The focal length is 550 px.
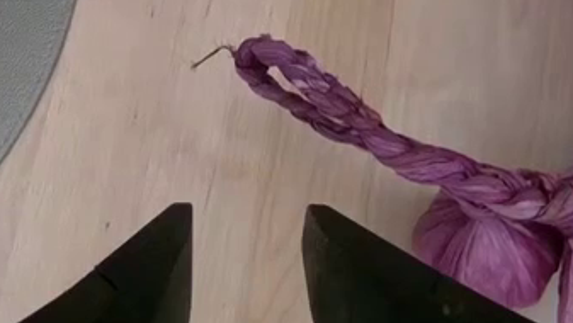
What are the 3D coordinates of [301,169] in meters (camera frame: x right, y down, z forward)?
(0.006, 0.003, 0.258)

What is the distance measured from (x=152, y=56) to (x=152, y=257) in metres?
0.191

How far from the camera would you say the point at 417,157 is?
7.22 inches

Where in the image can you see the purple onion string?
(398, 152)

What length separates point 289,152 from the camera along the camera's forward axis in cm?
25.9

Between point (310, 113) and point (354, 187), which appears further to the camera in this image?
point (354, 187)

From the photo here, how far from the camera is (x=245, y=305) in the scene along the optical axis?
23.5cm

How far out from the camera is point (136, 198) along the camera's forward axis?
23.6 centimetres

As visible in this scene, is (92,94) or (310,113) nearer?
(310,113)

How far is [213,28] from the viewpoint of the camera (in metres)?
0.254

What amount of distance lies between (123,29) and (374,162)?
0.133m

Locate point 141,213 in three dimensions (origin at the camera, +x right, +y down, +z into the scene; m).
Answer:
(-0.063, 0.022, 0.234)

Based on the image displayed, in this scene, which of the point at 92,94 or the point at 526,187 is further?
the point at 92,94

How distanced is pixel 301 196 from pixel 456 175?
3.24 inches

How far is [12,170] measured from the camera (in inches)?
8.89

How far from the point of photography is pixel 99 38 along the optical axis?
25.0cm

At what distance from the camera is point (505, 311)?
70mm

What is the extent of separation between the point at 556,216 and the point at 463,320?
0.467 feet
